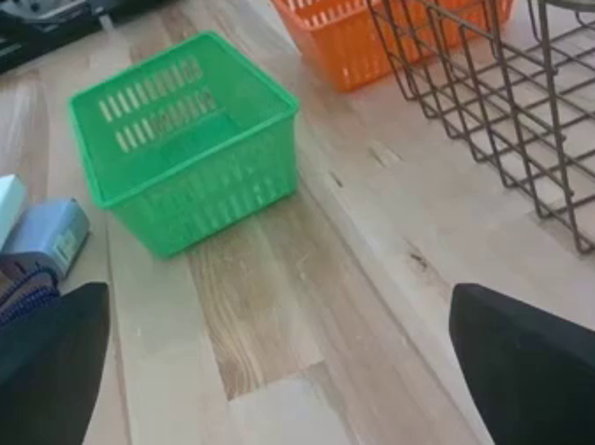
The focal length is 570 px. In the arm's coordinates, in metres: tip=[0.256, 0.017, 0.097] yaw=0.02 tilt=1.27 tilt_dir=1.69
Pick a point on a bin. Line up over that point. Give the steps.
Bin: at (187, 132)
Going straight down, the gripper lands: below the image
Offset right in the image ≈ -0.079 m
Offset up in the image ≈ 0.283 m
Image right, in the arm's axes = (cos(yaw), sin(yaw)) = (cos(0.02), sin(0.02)) = (1.000, 0.020)
Image up, in the arm's axes = (-sin(yaw), cos(yaw)) = (-0.020, 1.000)
Move = offset right × image right + offset up × image up = -0.079 × (1.000, 0.020) + 0.283 × (-0.020, 1.000) = (-0.085, 0.281) m
New position = tip + move = (0.256, 0.017) + (-0.085, 0.281) = (0.171, 0.298) m
Length of the move = √((-0.085)² + 0.281²) = 0.294 m
Already lined up (within 0.02 m)? 0.294 ≥ 0.02, so no
